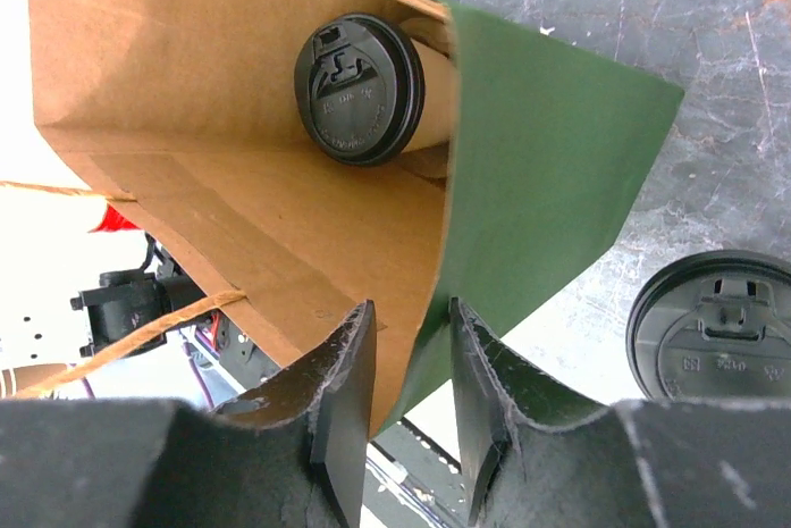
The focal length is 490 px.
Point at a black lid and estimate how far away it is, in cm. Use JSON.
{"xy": [358, 74], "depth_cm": 28.3}
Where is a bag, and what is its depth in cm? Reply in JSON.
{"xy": [163, 57], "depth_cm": 24.5}
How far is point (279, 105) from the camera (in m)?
0.31
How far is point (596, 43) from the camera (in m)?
0.33
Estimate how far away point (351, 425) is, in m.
0.09
